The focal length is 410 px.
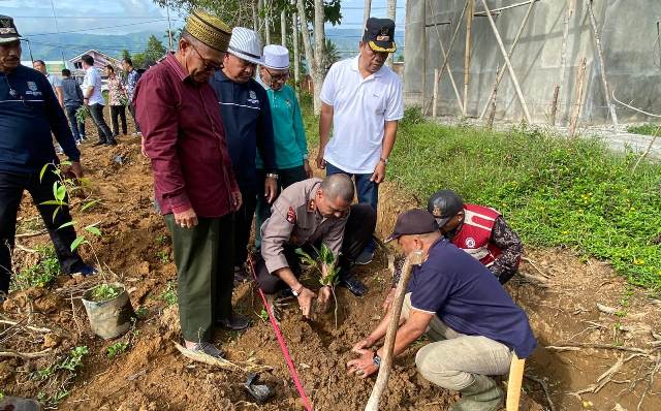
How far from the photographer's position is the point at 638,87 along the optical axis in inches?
321

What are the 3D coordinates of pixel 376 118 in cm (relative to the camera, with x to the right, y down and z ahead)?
(39, -75, 354)

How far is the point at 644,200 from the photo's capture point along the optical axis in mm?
4227

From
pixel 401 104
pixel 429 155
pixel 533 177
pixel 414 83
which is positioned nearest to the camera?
pixel 401 104

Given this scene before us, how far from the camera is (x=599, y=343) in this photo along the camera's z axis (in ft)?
10.3

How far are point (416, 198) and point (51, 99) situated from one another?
151 inches

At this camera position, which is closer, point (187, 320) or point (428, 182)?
point (187, 320)

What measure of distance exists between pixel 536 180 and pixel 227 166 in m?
3.90

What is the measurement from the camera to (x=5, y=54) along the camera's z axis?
112 inches

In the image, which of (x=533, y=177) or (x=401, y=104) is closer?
(x=401, y=104)

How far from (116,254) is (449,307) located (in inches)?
127

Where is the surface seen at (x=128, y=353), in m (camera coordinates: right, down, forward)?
(-1.33, 0.98, 2.73)

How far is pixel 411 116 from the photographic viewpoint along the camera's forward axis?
31.0 feet

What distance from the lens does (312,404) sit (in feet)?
7.89

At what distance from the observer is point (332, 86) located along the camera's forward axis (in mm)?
3607

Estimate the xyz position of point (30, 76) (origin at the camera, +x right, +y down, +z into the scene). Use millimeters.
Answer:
(-2230, -956, 3078)

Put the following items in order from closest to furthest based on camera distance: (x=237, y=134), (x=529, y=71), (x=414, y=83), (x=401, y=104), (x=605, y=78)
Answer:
(x=237, y=134) < (x=401, y=104) < (x=605, y=78) < (x=529, y=71) < (x=414, y=83)

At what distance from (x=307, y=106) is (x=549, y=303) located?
12368 mm

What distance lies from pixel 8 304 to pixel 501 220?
3.73 m

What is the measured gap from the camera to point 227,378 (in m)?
2.49

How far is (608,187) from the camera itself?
4.41m

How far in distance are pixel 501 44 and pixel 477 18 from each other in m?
2.40

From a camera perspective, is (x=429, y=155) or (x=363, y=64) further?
(x=429, y=155)
